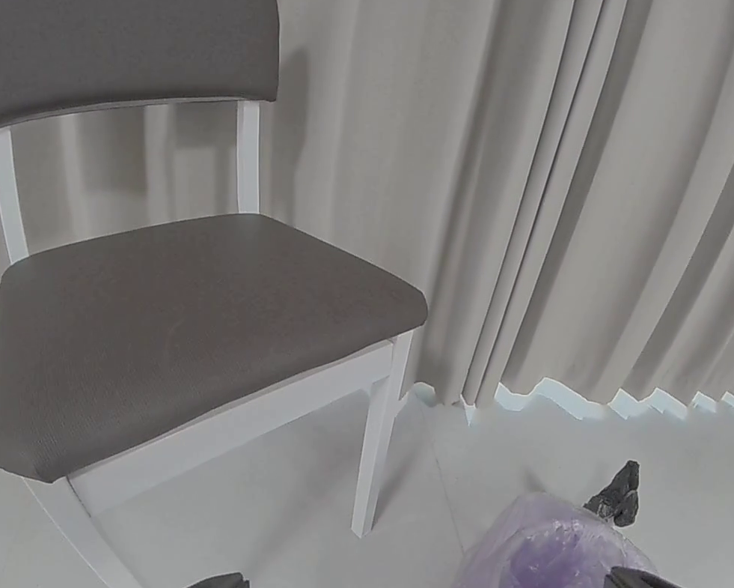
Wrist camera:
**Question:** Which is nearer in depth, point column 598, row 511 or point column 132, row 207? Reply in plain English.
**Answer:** Looking at point column 598, row 511 and point column 132, row 207, the camera sits closer to point column 598, row 511.

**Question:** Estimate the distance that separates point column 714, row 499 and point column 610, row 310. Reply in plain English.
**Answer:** Between point column 714, row 499 and point column 610, row 310, the distance is 0.592 m.

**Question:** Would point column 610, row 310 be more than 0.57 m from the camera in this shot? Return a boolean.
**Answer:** true

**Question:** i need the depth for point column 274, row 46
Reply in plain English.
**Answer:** Seen from the camera, point column 274, row 46 lies at a depth of 0.531 m.

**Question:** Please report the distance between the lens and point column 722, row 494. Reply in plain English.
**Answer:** From the viewpoint of this photo, point column 722, row 494 is 0.678 m away.

